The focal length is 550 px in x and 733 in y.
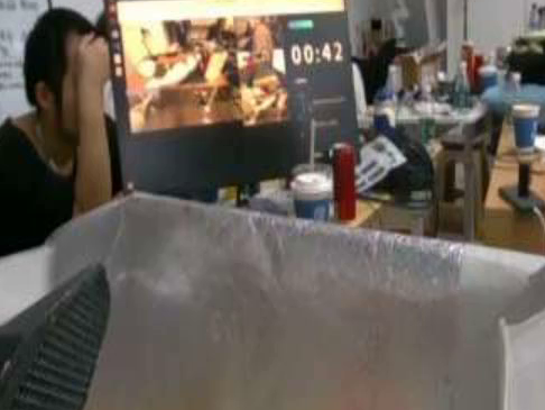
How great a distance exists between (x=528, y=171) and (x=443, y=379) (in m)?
1.362

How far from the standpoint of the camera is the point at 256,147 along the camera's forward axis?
1.371m

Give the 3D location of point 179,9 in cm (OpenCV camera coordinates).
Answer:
(-21.6, -34.4, 129.9)

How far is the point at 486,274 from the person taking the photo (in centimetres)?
30.4

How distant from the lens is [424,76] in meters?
2.854

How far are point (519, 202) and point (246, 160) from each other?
2.304 ft

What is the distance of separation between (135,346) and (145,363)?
1.2 centimetres

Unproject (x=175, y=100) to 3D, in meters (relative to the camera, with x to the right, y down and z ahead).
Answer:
(-0.230, -0.185, 1.316)

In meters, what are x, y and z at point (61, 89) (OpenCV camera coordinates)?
(-0.575, -0.235, 1.505)

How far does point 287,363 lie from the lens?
381mm

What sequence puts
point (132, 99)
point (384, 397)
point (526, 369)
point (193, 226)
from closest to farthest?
point (526, 369)
point (384, 397)
point (193, 226)
point (132, 99)

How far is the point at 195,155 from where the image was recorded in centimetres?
134.1

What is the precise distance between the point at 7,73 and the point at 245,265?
8.266 feet

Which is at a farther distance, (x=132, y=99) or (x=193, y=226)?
(x=132, y=99)

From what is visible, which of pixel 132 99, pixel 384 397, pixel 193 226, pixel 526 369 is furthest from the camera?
pixel 132 99

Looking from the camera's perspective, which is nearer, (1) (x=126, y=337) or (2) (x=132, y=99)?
(1) (x=126, y=337)

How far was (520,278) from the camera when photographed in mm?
293

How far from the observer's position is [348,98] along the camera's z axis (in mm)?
1429

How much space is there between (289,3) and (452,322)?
3.765 feet

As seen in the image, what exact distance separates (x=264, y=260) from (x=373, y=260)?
8.0 cm

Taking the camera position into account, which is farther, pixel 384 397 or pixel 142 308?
pixel 142 308

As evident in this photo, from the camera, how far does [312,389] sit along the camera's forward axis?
0.371 m

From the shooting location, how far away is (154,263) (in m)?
0.414
